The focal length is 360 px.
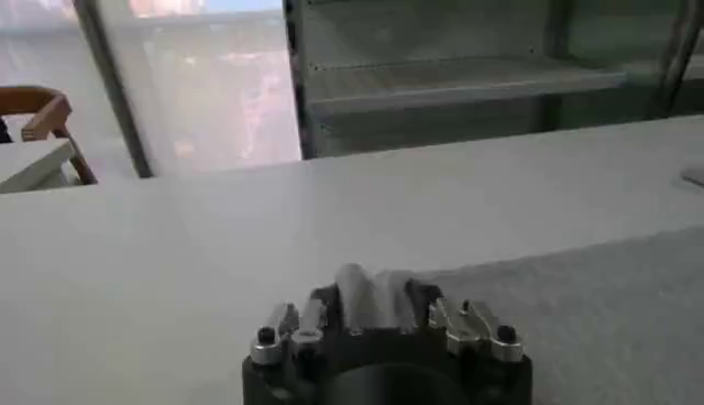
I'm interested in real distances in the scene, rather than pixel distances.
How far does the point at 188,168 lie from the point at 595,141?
1539 mm

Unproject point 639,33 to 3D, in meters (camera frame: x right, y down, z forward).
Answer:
(0.782, -0.473, 0.983)

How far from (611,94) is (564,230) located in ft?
3.643

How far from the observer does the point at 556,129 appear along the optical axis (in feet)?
4.571

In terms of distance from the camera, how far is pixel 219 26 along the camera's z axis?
1.329 meters

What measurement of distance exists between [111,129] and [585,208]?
1689 mm

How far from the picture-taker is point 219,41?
4.439ft

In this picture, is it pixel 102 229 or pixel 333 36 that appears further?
pixel 333 36

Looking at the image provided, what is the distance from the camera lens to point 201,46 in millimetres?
1355

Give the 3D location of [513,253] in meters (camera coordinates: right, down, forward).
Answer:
(0.110, 0.032, 0.248)

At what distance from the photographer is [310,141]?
1.325 meters

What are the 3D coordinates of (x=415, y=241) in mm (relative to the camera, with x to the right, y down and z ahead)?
(45, 25, 266)

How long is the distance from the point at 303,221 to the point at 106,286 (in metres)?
0.145

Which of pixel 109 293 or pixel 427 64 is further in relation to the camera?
pixel 427 64

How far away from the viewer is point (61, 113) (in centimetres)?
109.6

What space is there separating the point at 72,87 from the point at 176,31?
47.0 cm

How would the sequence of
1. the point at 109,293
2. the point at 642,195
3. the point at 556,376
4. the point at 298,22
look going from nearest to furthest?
the point at 556,376 < the point at 109,293 < the point at 642,195 < the point at 298,22

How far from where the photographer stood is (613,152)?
37.8 cm

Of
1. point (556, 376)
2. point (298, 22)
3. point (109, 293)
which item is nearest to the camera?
point (556, 376)

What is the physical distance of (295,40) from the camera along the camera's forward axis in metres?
1.173

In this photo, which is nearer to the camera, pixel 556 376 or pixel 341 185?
pixel 556 376

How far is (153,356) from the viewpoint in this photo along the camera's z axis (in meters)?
0.194

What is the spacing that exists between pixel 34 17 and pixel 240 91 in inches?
28.13
